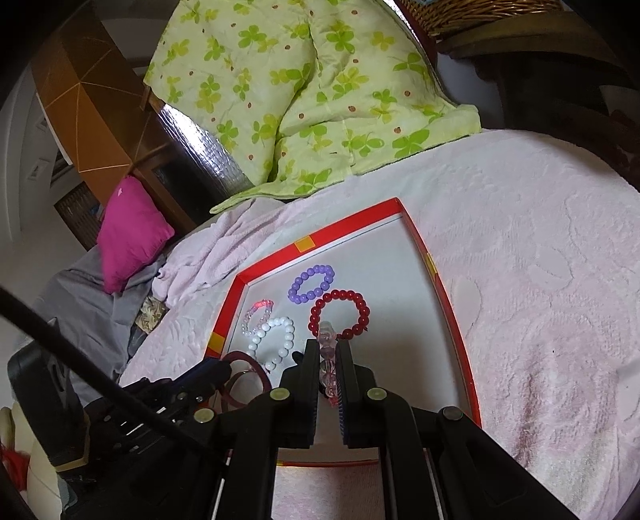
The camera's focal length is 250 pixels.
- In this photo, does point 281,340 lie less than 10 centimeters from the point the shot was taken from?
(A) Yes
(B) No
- (B)
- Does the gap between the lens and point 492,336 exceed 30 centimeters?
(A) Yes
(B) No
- (B)
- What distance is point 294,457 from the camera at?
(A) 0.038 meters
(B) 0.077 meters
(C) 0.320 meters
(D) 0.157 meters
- (D)
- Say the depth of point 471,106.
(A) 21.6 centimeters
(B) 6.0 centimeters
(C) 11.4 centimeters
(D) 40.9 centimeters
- (D)
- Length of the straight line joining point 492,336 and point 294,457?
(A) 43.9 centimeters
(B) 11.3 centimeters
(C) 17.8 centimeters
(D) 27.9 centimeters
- (C)
